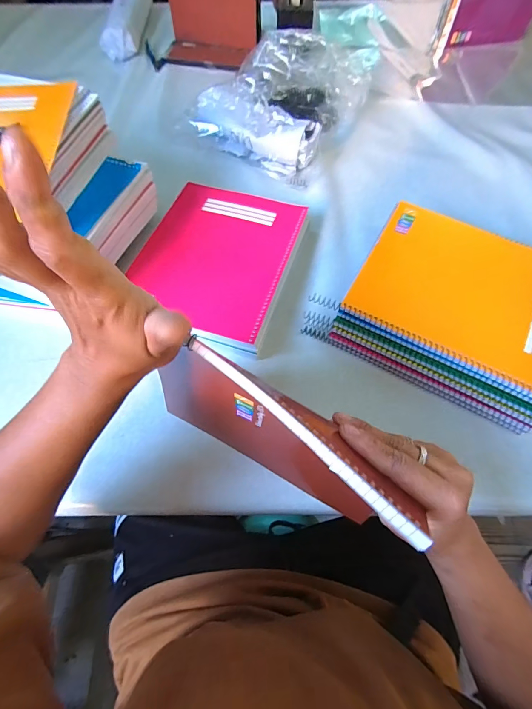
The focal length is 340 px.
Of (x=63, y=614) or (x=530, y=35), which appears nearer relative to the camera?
(x=530, y=35)

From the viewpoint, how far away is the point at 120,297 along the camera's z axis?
0.169 metres

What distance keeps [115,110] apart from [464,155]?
69.0 centimetres

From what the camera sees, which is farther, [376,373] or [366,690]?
[376,373]

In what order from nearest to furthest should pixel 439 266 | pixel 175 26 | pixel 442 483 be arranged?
1. pixel 442 483
2. pixel 439 266
3. pixel 175 26

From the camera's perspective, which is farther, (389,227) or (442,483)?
(389,227)

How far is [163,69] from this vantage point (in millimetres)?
762

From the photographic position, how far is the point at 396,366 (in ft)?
1.343

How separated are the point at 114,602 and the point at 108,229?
49.5cm

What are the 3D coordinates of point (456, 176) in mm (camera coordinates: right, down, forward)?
(336, -314, 596)

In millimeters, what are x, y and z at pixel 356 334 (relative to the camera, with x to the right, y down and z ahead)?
(109, -24, 409)

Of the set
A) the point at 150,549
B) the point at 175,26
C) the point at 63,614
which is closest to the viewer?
the point at 150,549

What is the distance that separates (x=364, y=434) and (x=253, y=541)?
1.203 feet

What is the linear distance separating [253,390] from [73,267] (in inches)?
4.65

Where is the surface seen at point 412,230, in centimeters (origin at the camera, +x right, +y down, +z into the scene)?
(19.2, -16.3, 44.2)

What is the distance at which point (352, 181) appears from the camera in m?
0.592

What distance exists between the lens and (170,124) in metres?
0.657

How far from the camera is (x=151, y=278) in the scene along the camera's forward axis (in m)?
0.439

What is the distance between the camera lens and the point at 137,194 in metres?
0.435

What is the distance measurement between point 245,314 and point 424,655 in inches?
17.62

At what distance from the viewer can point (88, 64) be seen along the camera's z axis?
0.764 metres

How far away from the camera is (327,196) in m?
0.567

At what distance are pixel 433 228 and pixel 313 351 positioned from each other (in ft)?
0.737
